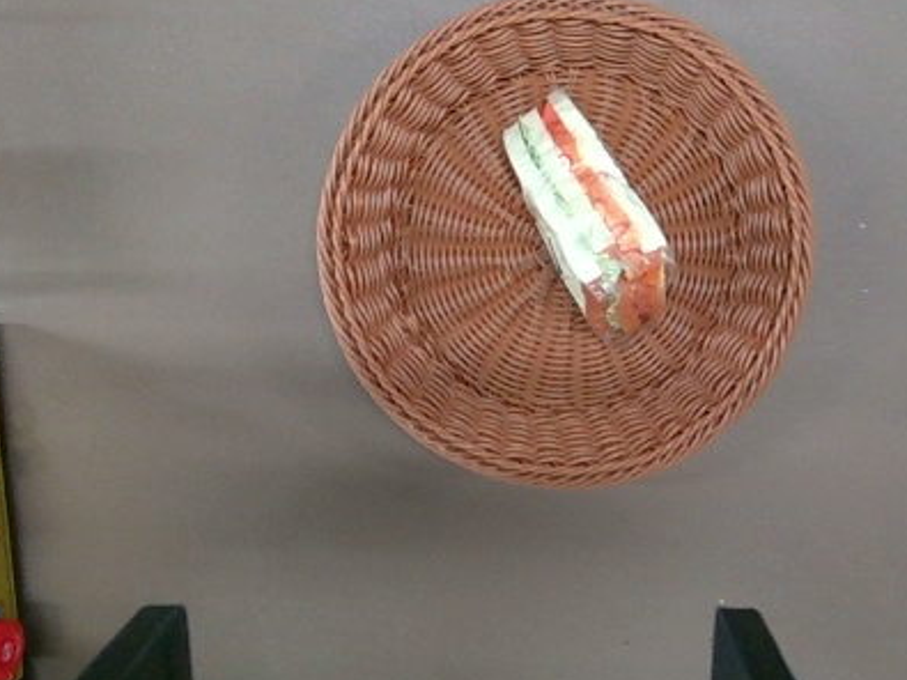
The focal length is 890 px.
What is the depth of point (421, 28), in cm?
55.7
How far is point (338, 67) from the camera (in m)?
0.562
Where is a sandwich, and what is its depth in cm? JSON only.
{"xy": [586, 210], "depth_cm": 47.0}
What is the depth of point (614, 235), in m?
0.458
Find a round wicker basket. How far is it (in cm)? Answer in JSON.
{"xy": [405, 302], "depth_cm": 57.5}
